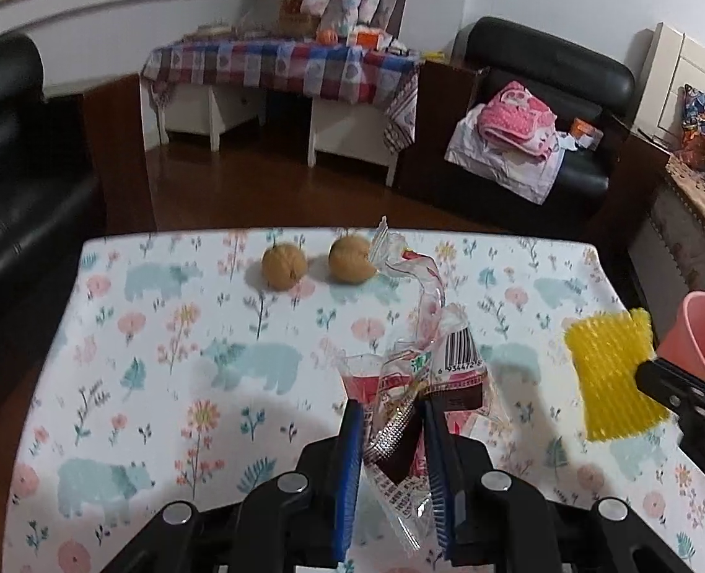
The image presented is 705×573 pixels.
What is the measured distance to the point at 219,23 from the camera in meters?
1.608

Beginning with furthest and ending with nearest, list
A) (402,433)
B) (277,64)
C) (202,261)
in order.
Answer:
(277,64)
(202,261)
(402,433)

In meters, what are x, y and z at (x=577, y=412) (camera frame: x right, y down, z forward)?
(0.157, 0.088, 0.224)

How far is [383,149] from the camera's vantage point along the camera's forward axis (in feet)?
4.658

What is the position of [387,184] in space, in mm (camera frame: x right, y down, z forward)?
(135, -415, 1507)

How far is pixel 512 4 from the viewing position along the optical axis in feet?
4.437

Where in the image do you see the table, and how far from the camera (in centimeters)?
(152, 329), 24.4 centimeters

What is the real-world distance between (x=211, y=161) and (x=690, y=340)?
1.784 meters

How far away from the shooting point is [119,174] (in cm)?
82.2

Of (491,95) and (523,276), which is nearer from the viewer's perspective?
(523,276)

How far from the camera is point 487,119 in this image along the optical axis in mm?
1132

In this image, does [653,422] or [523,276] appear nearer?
[653,422]

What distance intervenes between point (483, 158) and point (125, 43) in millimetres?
1629

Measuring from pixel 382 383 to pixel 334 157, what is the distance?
1.658m

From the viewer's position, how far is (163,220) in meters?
1.250

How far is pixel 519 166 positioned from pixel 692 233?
60.1 centimetres

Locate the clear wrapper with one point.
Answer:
(399, 385)

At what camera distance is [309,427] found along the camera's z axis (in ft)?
0.675

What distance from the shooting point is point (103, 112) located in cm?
68.9
